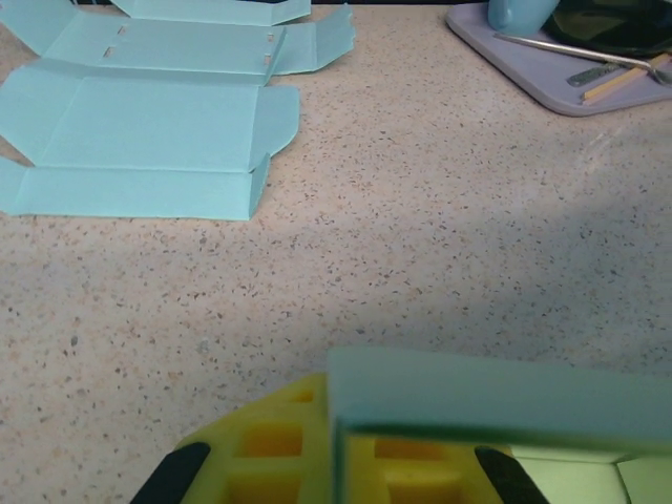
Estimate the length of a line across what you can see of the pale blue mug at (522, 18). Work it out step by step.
True size ≈ 6.4 cm
Edge pixels: (488, 18), (548, 18)
Size in pixels = 548 − 488 = 60 px
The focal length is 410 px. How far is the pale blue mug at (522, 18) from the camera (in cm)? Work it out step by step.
Distance = focal length × true size ÷ size in pixels = 410 × 6.4 ÷ 60 = 43.7 cm
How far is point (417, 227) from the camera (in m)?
0.270
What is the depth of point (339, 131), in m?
0.328
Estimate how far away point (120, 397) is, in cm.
18.8
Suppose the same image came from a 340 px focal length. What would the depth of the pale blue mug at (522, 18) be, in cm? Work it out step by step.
Distance = focal length × true size ÷ size in pixels = 340 × 6.4 ÷ 60 = 36.3 cm
